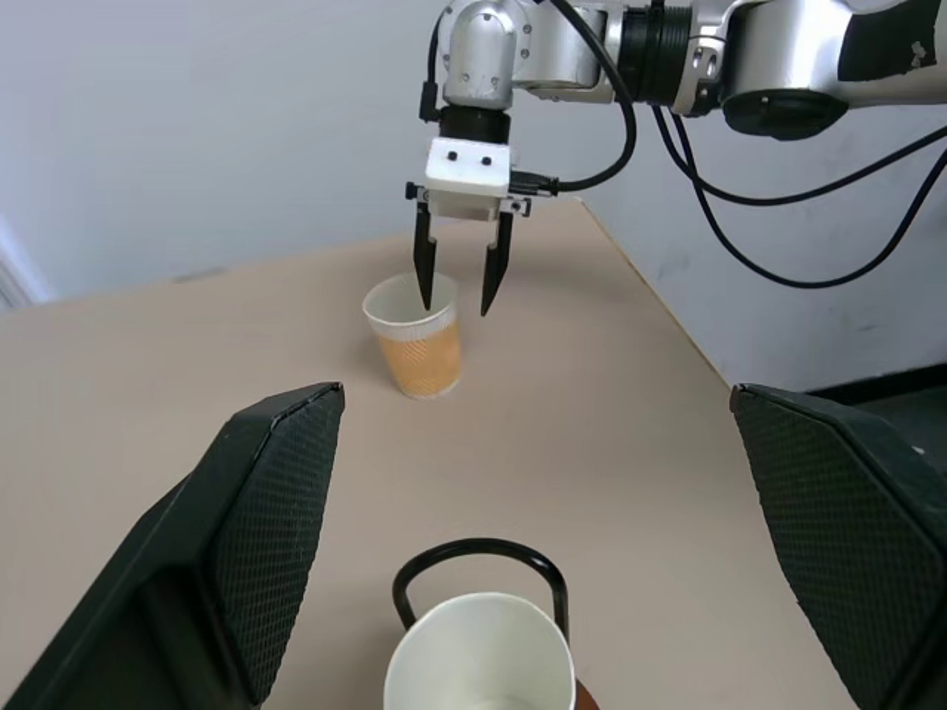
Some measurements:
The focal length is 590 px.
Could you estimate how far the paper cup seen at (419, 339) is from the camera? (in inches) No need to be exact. Looks like 16 inches.
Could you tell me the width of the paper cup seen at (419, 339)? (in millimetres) About 58 millimetres.
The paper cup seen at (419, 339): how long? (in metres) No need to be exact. I'd put the paper cup seen at (419, 339) at 0.10 metres.
